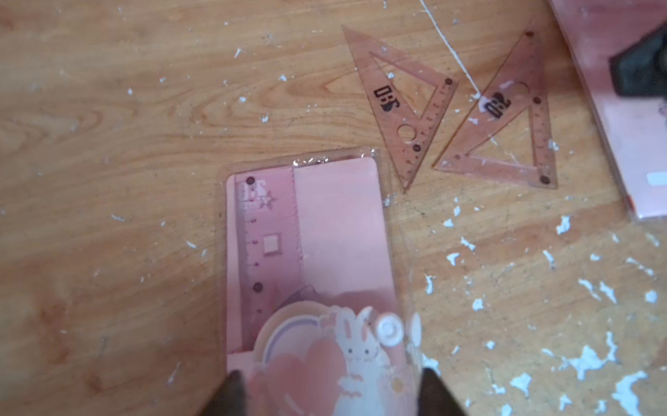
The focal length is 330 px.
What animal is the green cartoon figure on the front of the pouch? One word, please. White (it's a rabbit, not green)
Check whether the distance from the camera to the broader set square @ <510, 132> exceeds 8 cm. Yep.
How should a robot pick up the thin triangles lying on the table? Slide one to the table's edge and pinch it gently by its flat faces so the thin plastic doesn't crack.
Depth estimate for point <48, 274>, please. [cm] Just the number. 15.3
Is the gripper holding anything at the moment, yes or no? No
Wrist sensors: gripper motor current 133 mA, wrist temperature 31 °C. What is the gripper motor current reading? 133 mA
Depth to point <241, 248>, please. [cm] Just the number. 16.2
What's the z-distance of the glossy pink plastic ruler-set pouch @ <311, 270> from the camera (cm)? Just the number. 16.0
